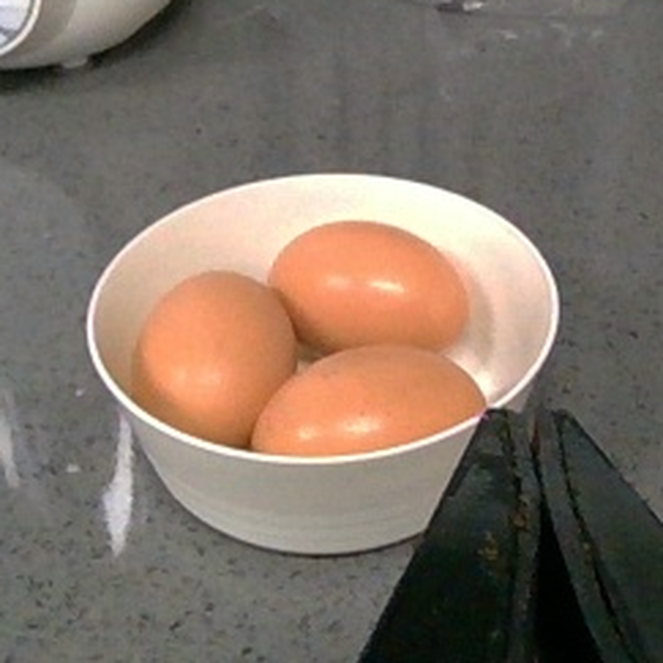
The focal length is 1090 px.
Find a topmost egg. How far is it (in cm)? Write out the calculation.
Position in the image: (358, 279)
Edge pixels: (274, 287), (462, 283)
Size in the image = sqrt((462 - 274)^2 + (287 - 283)^2) = 188 px
Physical size: about 5.2 cm
Depth = focal length * physical size / size in the image = 1090 * 5.2 / 188 = 30.1 cm
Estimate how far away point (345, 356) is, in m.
0.263
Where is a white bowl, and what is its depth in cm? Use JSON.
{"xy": [334, 503], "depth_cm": 24.0}
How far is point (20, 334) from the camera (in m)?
0.339
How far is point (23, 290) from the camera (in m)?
0.359
